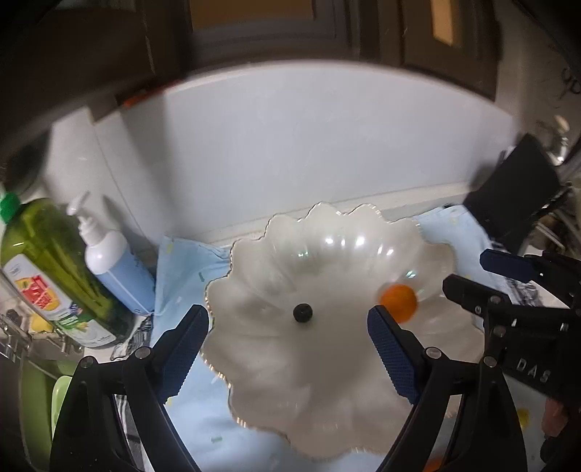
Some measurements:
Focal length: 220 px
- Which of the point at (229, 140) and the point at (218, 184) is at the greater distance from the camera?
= point at (218, 184)
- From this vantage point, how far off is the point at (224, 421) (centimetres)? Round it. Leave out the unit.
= 17
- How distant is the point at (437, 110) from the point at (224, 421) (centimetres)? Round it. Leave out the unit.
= 48
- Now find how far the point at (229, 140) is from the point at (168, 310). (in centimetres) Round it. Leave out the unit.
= 23
